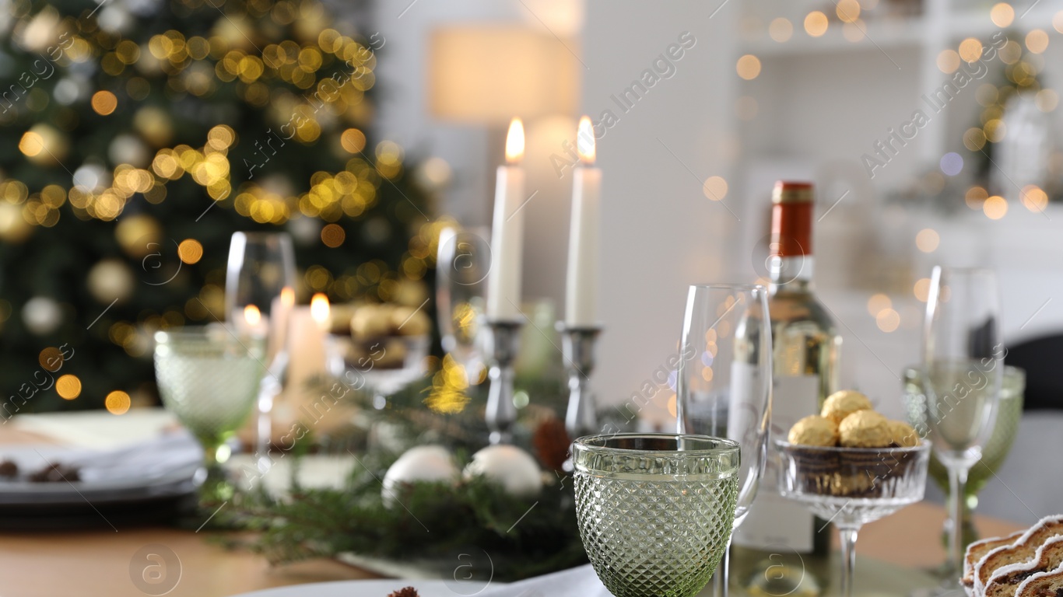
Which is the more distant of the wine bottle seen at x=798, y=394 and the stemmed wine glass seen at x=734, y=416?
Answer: the wine bottle
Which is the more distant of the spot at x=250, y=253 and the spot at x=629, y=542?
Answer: the spot at x=250, y=253
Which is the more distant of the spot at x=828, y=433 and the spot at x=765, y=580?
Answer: the spot at x=765, y=580
